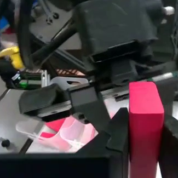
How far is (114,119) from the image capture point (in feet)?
0.290

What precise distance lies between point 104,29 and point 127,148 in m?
0.077

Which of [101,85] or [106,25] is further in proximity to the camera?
[101,85]

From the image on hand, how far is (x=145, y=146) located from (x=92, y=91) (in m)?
0.084

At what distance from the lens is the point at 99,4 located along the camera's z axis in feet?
0.389

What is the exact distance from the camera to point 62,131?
1.373 ft

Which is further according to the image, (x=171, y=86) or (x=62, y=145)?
(x=62, y=145)

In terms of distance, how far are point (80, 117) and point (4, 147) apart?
67.99 inches

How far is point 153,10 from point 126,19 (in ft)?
0.065

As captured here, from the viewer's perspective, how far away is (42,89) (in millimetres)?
160

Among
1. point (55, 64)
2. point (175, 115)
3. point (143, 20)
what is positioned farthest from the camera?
point (55, 64)

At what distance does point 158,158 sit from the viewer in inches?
3.15

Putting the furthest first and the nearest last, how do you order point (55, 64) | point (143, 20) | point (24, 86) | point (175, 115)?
1. point (24, 86)
2. point (55, 64)
3. point (175, 115)
4. point (143, 20)

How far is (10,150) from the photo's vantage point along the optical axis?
1.613 metres

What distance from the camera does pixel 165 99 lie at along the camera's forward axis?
14.4cm

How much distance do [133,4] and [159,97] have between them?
0.224 feet

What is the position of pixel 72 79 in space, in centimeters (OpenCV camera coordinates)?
(-4.7, -2.9, 56.0)

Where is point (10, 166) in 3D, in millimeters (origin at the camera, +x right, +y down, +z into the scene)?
(-15, 15, 37)

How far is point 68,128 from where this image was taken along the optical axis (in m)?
0.436

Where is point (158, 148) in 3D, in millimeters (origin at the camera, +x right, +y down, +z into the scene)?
(32, 27, 78)

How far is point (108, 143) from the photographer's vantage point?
0.064m

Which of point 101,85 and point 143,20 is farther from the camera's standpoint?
point 101,85

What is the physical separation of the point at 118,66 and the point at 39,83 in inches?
25.09
